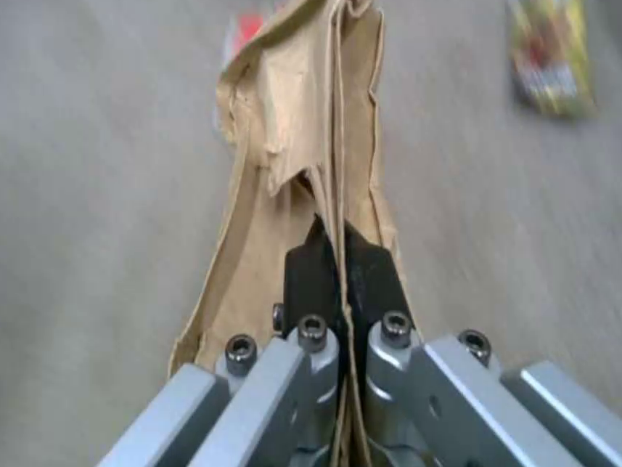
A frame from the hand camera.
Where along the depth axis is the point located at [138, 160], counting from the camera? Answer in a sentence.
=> The camera sees the point located at [138, 160] at a depth of 13.4 inches.
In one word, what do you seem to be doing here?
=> Grasping
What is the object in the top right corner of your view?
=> It is a shiny, mostly yellow and green packet that looks like a snack wrapper.
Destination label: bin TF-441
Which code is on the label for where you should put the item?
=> TF-441
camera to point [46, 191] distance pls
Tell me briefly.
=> Point [46, 191] has a depth from the camera of 12.7 inches.
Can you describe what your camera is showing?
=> A metal gripper with black fingertips is pinching a crumpled piece of brown paper or cardboard above a grey floor, with colourful packaging lying nearby.
